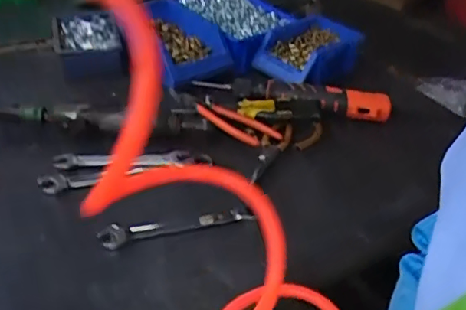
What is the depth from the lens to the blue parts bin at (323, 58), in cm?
86.0
